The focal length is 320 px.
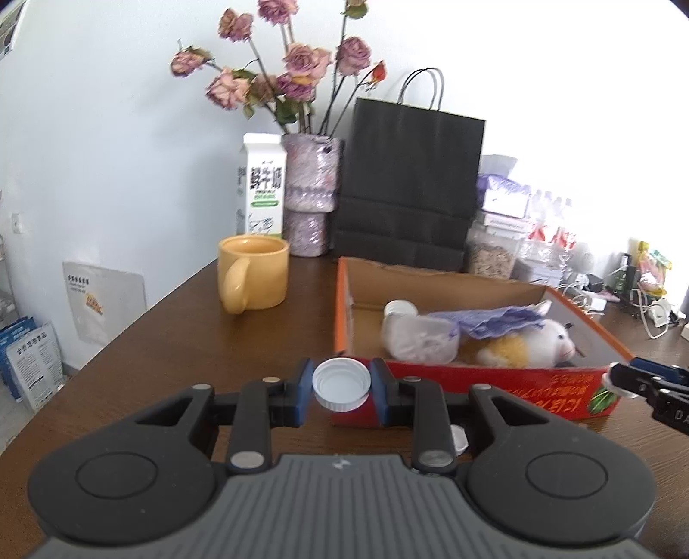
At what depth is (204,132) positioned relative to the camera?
2.142 feet

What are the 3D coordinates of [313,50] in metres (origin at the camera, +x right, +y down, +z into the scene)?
(-0.046, -0.374, 0.406)

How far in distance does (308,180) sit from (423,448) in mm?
556

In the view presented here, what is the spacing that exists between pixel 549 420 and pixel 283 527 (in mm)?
71

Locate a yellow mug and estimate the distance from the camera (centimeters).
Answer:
(253, 280), 38.3 centimeters

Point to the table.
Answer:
(172,344)

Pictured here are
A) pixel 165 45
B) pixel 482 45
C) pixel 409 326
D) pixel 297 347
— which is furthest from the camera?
pixel 165 45

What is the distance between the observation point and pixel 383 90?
1.946 ft

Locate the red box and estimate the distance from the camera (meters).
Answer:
[560,389], 0.223 meters

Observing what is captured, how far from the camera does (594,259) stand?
2.007 feet

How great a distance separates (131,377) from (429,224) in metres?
0.536

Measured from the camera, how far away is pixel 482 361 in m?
0.271

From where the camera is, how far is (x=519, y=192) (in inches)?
20.75

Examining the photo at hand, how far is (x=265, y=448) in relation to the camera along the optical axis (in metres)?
0.063

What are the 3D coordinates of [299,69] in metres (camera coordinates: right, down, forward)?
(-0.067, -0.339, 0.415)

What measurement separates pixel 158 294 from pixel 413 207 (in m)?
0.728

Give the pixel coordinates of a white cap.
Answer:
[342,385]

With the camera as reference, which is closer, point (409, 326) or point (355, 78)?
point (409, 326)

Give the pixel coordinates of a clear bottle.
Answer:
[415,335]

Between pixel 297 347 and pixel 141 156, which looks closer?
pixel 297 347

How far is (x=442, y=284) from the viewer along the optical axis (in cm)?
42.6

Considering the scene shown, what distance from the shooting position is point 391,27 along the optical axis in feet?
1.742
